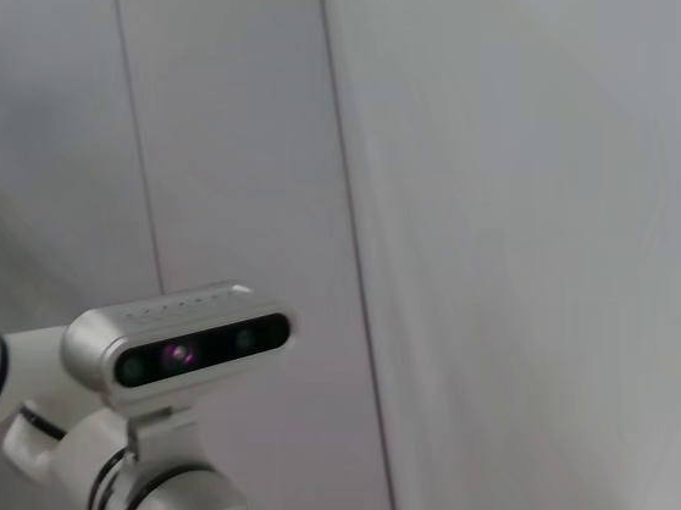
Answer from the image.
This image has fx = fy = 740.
The actual distance between the surface at (x=151, y=66) and the surface at (x=17, y=377) is close to 29.8in.
The surface at (x=655, y=266) and the surface at (x=147, y=211) sit about 25.5in from each other.
From the camera's viewpoint, the closer of the surface at (x=17, y=377) and the surface at (x=498, y=212) is the surface at (x=17, y=377).
The surface at (x=55, y=62) and the surface at (x=479, y=399) are 26.6in apart.
